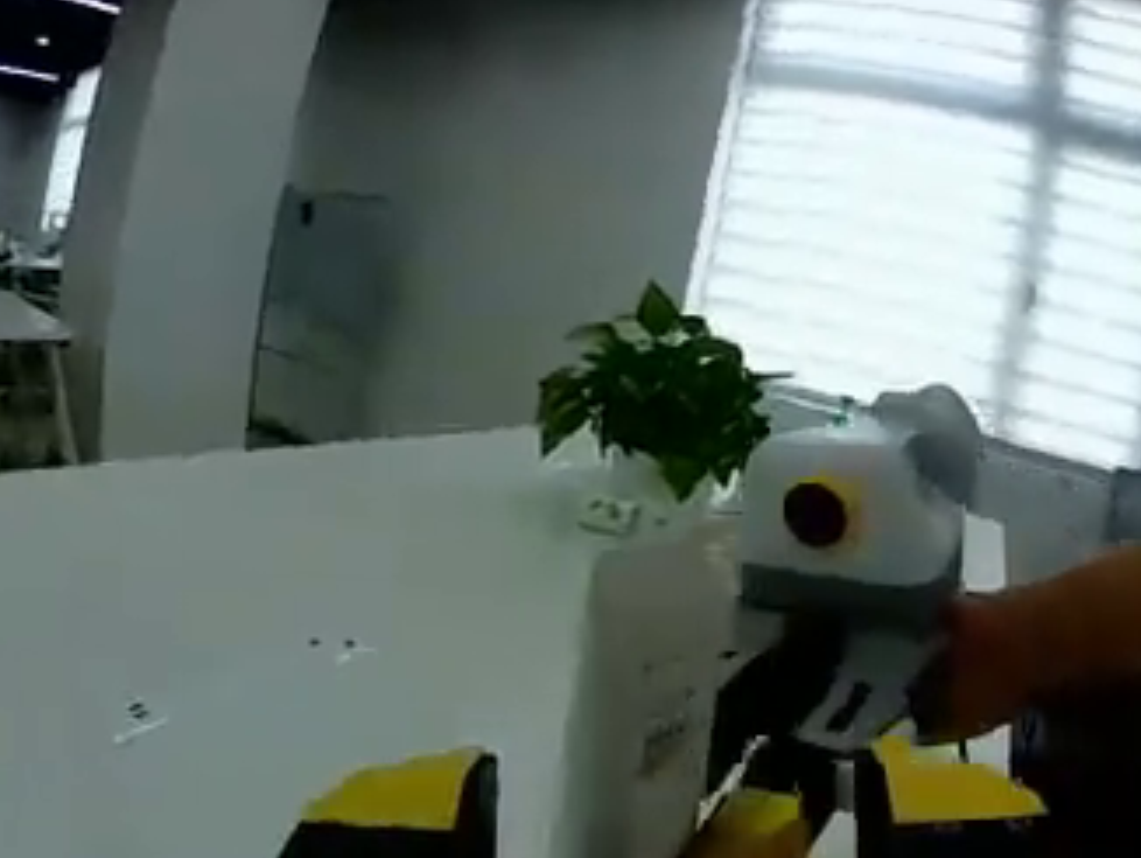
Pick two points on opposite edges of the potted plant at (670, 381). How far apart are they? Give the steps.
Real span ~ 26.6 cm
Edge pixels: (610, 466), (708, 329)
Span in pixels = sqrt((708 - 610)**2 + (466 - 329)**2) = 168 px
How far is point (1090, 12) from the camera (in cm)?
205.8
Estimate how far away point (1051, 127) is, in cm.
216.2
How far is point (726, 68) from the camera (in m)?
2.591
